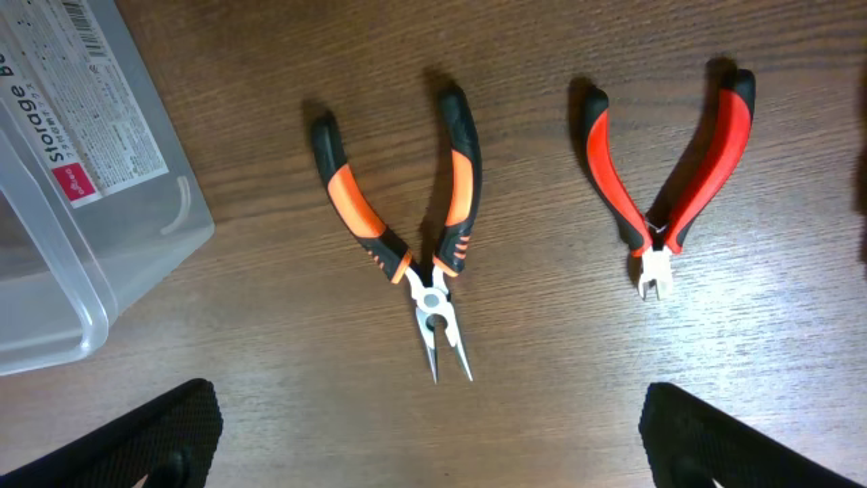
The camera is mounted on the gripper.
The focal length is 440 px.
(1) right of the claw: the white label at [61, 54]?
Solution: nope
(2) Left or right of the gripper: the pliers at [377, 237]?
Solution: left
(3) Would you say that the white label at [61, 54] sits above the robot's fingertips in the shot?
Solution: yep
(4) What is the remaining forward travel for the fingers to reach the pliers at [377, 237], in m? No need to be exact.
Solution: 0.13m
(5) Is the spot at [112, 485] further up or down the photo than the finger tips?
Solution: down
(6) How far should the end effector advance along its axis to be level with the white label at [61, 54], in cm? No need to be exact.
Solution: 11cm
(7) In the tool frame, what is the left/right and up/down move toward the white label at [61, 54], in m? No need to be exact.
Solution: left: 0.15m, up: 0.07m
